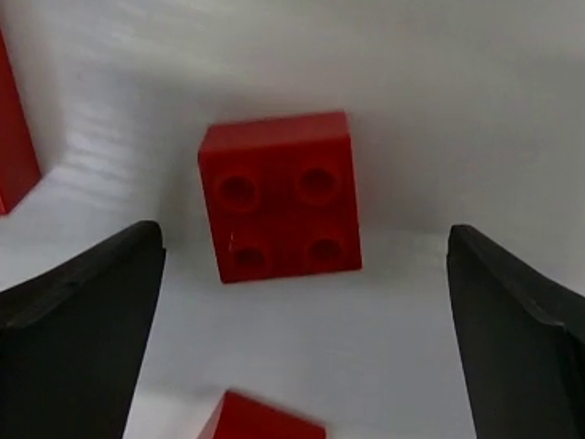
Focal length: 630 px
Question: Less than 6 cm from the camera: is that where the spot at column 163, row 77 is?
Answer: no

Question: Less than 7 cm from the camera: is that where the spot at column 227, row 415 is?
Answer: no

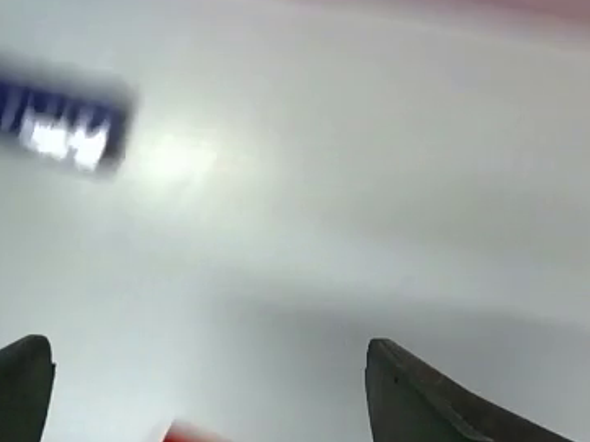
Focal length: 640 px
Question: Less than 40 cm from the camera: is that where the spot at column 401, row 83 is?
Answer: yes

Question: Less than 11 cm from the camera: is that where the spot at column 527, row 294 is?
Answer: no

